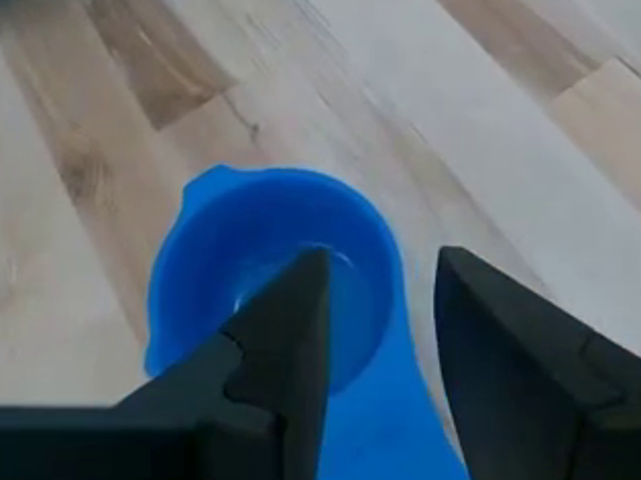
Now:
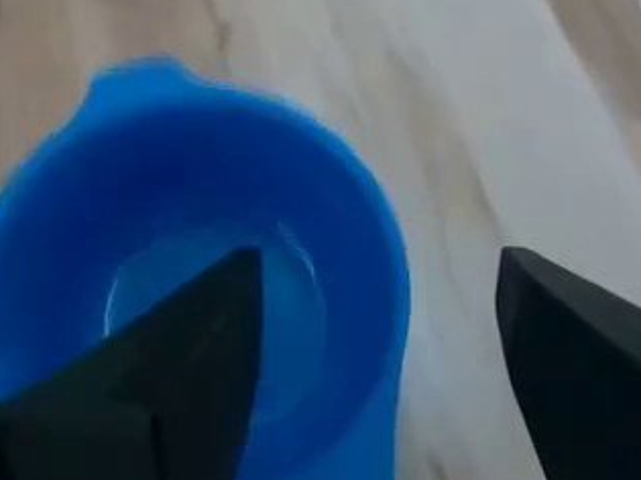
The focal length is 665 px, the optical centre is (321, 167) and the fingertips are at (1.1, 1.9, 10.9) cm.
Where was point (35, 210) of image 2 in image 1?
[176, 277]
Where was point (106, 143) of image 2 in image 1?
[201, 228]
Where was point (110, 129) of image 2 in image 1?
[200, 219]
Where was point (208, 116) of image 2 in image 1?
[256, 192]
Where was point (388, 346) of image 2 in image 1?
[392, 305]
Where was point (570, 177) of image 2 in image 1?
[516, 153]
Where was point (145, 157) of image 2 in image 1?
[228, 228]
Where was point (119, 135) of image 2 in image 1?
[206, 220]
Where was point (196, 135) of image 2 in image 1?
[253, 205]
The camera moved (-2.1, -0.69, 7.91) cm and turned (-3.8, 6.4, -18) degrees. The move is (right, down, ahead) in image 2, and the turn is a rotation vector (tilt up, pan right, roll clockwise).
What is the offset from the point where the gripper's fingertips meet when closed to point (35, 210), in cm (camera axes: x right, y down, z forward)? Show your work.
In image 1: (176, 277)
Lens distortion: small
Without the rotation = (176, 277) rotated by (3.8, -6.4, 18) degrees = (77, 173)
Shift in x = 77 − 35 = 42 px
Pixels from centre = 77 − 321 = -244 px
Depth = (focal length × move right − pixels from centre × move ahead) / shift = (665 × (-2.1) − (-244) × 7.91) / 42 = (-1396.5 − (-1930.04)) / 42 = 533.54 / 42 = 12.7 cm
Right of the camera = (x − centre x) × depth / focal length = (35 − 321) × 12.7 / 665 = -5.5 cm
Down from the camera = (y − centre y) × depth / focal length = (210 − 167) × 12.7 / 665 = 0.8 cm
From the fingertips = (right, down, depth) − fingertips = (-5.5, 0.8, 12.7) − (1.1, 1.9, 10.9) = (-6.6, -1.1, 1.8) cm
Would the fingertips close on that exact spot? no
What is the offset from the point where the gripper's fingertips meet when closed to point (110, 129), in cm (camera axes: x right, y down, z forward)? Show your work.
In image 1: (200, 219)
Lens distortion: small
Without the rotation = (200, 219) rotated by (3.8, -6.4, 18) degrees = (119, 124)
Shift in x = 119 − 110 = 9 px, too small to triangulate
Depth by eye ≈ 12.4 cm
Right of the camera = (x − centre x) × depth / focal length = (110 − 321) × 12.4 / 665 = -3.9 cm
Down from the camera = (y − centre y) × depth / focal length = (129 − 167) × 12.4 / 665 = -0.7 cm
From the fingertips = (right, down, depth) − fingertips = (-3.9, -0.7, 12.4) − (1.1, 1.9, 10.9) = (-5.0, -2.6, 1.5) cm
Would the fingertips close on that exact spot? no
